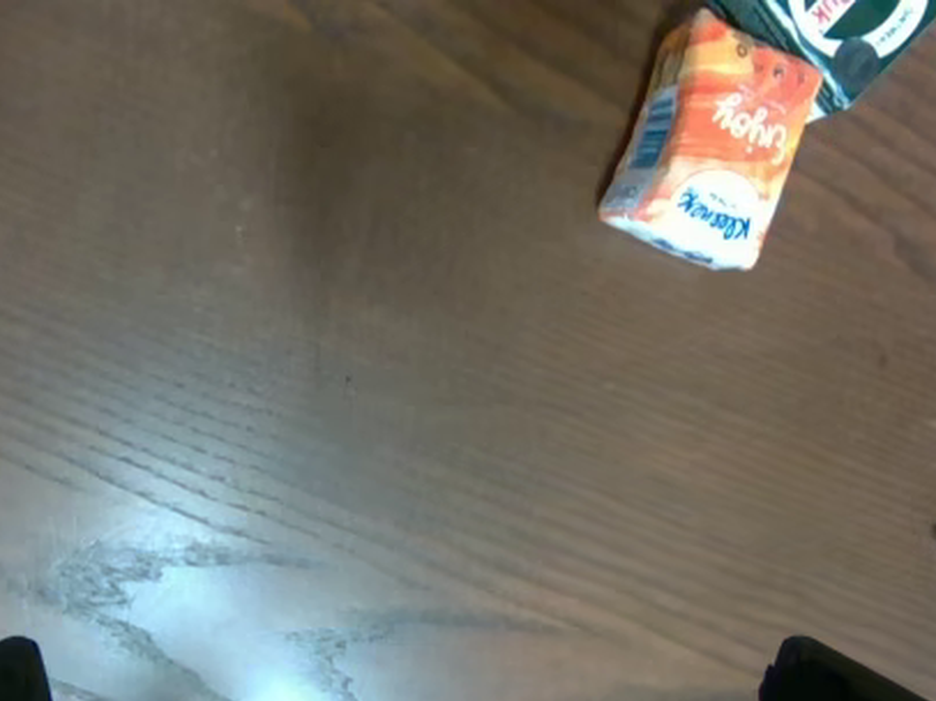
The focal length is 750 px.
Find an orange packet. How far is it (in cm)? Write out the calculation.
Pixel: (695, 194)
Endpoints: (642, 114), (787, 169)
Span in the image = sqrt((787 - 642)^2 + (169 - 114)^2) = 155 px
True span ≈ 5.2 cm
Depth = focal length * true span / span in the image = 750 * 5.2 / 155 = 25.2 cm
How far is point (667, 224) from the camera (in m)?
0.255
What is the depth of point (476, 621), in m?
0.297
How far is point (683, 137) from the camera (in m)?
0.248
